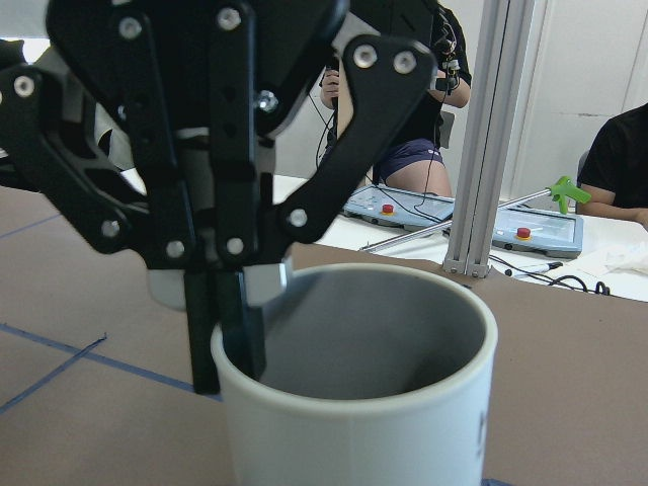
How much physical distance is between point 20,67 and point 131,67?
0.104ft

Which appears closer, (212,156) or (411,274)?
(212,156)

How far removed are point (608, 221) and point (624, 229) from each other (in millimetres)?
57

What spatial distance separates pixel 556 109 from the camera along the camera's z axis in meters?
2.297

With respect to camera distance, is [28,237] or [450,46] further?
[450,46]

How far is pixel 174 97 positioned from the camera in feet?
0.412

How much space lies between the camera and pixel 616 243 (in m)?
1.120

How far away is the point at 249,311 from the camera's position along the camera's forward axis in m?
0.139

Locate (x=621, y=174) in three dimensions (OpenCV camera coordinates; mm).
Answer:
(885, -200, 1398)

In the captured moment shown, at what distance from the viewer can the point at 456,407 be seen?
107mm

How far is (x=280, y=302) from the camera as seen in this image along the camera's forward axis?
0.168 m

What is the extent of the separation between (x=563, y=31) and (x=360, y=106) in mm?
2500

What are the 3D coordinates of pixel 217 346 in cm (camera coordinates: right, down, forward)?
(-3.0, 2.9, 13.0)

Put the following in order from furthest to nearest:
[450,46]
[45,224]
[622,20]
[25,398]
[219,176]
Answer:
[622,20]
[450,46]
[45,224]
[25,398]
[219,176]

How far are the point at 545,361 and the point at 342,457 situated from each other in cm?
52.7

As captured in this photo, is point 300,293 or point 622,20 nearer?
point 300,293

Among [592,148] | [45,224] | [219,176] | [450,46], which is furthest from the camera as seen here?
[592,148]

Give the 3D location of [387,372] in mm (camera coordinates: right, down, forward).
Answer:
(24, 50, 179)

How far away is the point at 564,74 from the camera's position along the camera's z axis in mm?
2230

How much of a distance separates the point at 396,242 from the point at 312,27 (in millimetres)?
950

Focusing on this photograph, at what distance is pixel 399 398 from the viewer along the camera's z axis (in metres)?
0.101

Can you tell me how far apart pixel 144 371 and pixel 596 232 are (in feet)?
3.657

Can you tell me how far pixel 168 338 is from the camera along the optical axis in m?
0.575
